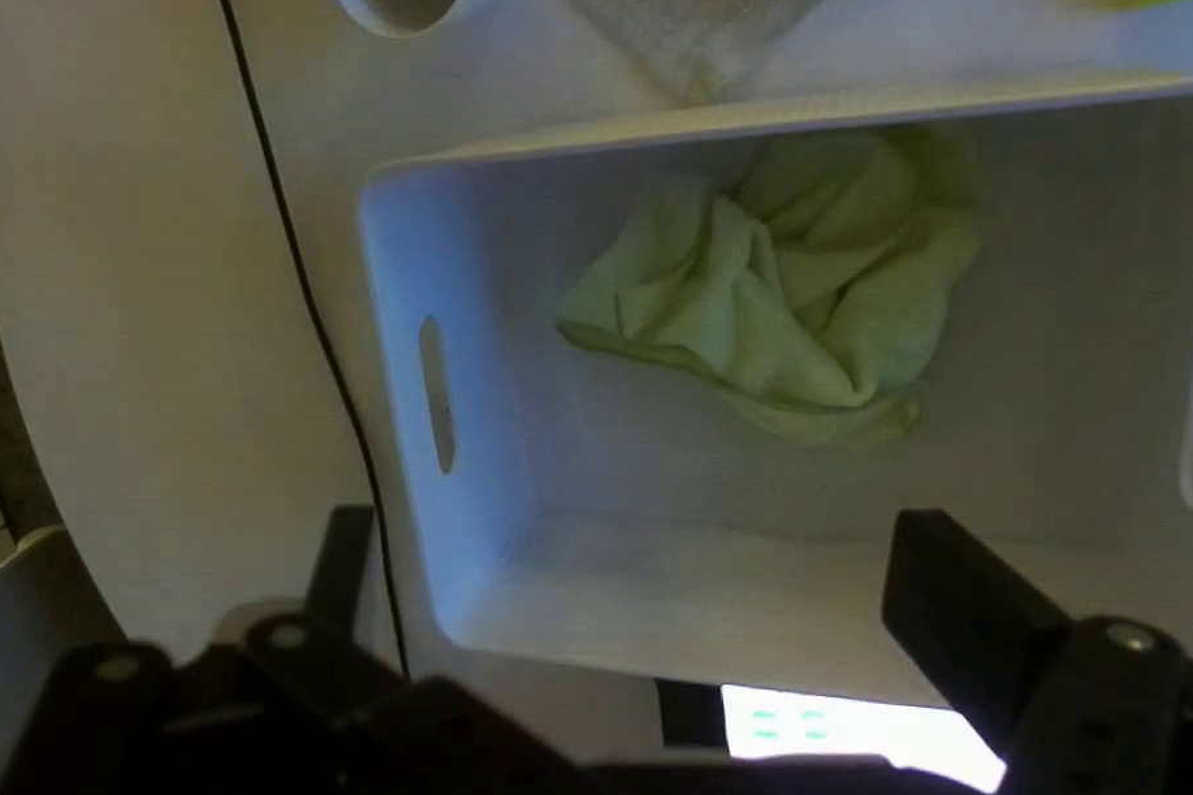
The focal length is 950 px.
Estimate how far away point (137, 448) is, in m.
0.85
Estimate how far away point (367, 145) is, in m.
0.65
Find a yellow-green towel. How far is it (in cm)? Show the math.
Position in the image: (772, 286)
Edge pixels: (640, 199), (946, 309)
Size in pixels = √((946 - 640)² + (309 - 199)²) = 325 px
Physical size ≈ 16.8 cm
Depth = focal length × physical size / size in pixels = 950 × 16.8 / 325 = 49.1 cm
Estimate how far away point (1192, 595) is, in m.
0.43
